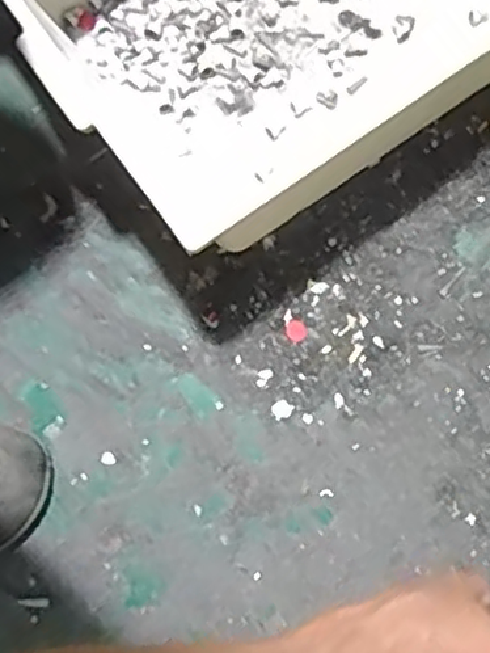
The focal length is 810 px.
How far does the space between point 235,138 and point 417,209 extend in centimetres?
14.5

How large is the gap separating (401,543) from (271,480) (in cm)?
9.8

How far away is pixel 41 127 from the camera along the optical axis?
62.7 cm

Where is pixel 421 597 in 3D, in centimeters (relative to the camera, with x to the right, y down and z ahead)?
(9.5, 14.6, 42.7)

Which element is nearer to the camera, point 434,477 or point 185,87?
point 434,477

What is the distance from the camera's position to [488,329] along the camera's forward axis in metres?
0.560

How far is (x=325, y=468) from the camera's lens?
21.87 inches

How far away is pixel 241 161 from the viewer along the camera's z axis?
1.952 ft

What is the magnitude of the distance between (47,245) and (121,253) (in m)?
0.053

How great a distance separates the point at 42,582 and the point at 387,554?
9.08 inches

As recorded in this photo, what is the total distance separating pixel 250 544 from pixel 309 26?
383 millimetres

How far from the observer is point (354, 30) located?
60.7 cm

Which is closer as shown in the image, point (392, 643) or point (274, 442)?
point (392, 643)

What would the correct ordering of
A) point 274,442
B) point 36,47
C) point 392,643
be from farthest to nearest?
point 274,442 → point 36,47 → point 392,643

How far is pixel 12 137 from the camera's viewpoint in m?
0.626

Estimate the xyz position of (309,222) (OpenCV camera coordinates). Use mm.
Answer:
(48, -76, 583)

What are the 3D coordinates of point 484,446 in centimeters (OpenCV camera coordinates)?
(16.7, 8.4, 54.5)

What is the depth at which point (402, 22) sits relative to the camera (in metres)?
0.602

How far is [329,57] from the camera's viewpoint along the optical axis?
604mm

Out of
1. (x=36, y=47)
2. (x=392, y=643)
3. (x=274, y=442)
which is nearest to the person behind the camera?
(x=392, y=643)

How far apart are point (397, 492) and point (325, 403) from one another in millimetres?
79

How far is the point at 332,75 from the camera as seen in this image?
1.972 feet
